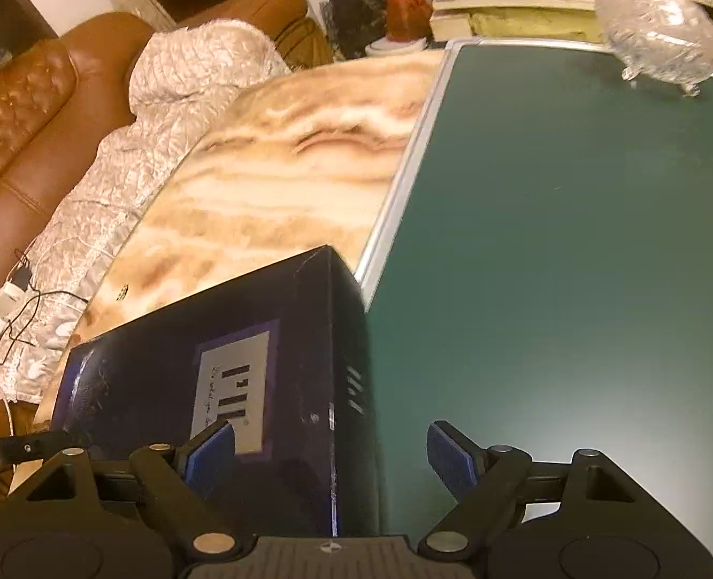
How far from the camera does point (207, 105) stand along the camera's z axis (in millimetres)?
928

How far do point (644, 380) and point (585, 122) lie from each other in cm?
24.6

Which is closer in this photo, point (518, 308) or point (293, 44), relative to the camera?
point (518, 308)

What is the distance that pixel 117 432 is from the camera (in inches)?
7.38

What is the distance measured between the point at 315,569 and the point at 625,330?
8.77 inches

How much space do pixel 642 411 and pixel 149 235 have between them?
1.686ft

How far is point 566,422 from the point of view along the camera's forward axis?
0.182 metres

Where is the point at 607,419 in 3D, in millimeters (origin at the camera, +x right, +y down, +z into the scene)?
(135, 64, 173)

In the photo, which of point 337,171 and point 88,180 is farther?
point 88,180

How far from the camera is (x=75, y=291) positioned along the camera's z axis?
2.150ft

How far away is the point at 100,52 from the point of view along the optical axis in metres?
1.067

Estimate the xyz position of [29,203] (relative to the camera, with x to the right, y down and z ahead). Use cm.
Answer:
(-100.2, -30.2, 91.5)

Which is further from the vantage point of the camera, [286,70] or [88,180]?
[286,70]

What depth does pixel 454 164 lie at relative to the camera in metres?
0.317

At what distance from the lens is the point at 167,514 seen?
0.057 m

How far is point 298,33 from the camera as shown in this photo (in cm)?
115.9

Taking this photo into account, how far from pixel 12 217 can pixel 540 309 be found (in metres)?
1.349

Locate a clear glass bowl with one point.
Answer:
(656,34)
